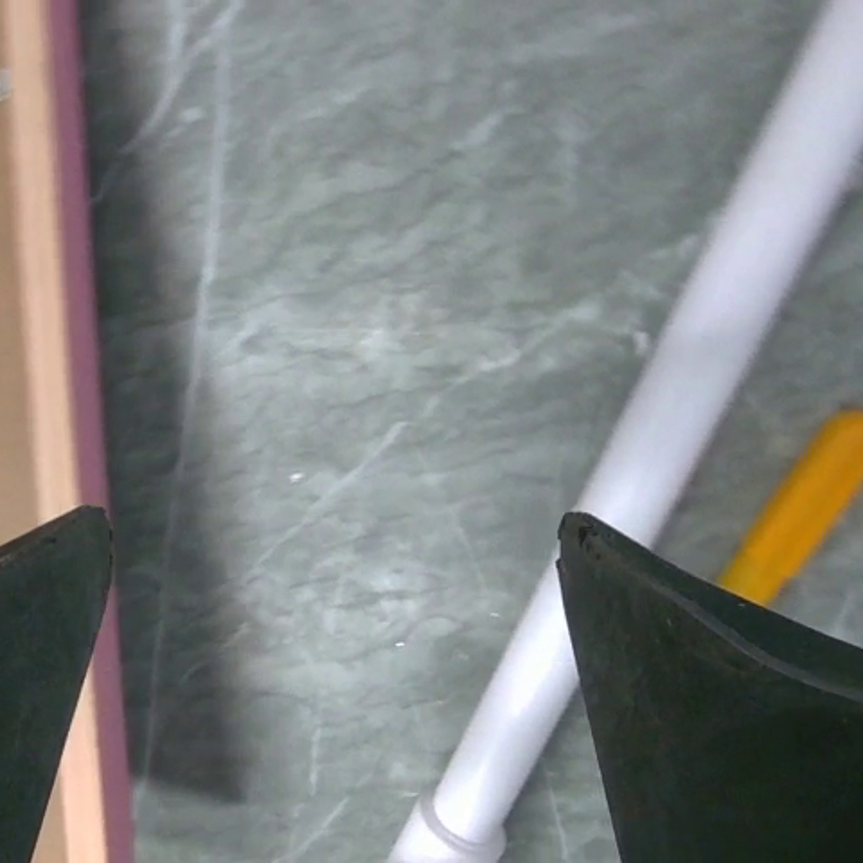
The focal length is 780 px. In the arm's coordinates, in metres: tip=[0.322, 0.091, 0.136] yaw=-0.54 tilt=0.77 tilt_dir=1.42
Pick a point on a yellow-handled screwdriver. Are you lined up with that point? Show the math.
Yellow-handled screwdriver: at (836, 466)
Going straight down, the gripper lands at: (476, 424)
Gap right in the image ≈ 0.106 m
Gap up in the image ≈ -0.004 m
Image right, in the arm's axes = (cos(yaw), sin(yaw)) = (cos(-0.54), sin(-0.54)) = (0.858, -0.514)
Image up, in the arm's axes = (-sin(yaw), cos(yaw)) = (0.514, 0.858)
Move = gap right × image right + gap up × image up = 0.106 × (0.858, -0.514) + (-0.004) × (0.514, 0.858) = (0.089, -0.058) m
Goal = tip + move = (0.322, 0.091) + (0.089, -0.058) = (0.411, 0.033) m
Length of the move = √(0.089² + (-0.058)²) = 0.106 m
Lined up (within 0.02 m)? 0.106 ≥ 0.02, so no
